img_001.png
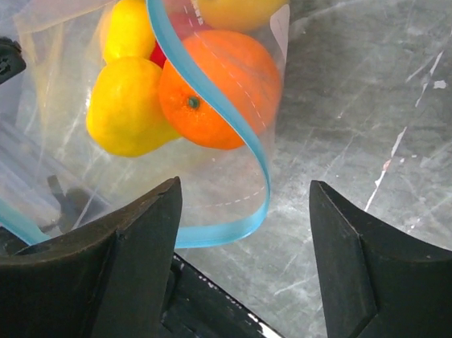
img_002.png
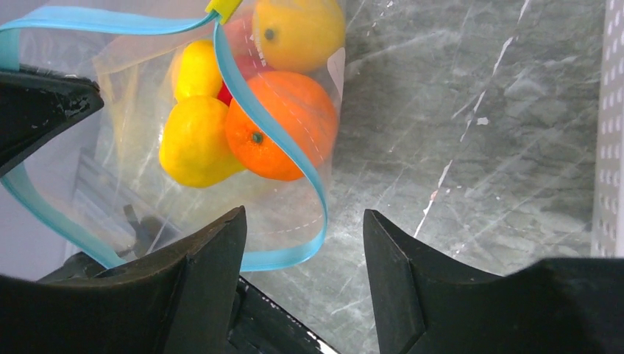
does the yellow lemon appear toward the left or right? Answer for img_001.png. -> left
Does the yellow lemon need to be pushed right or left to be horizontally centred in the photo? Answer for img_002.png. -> right
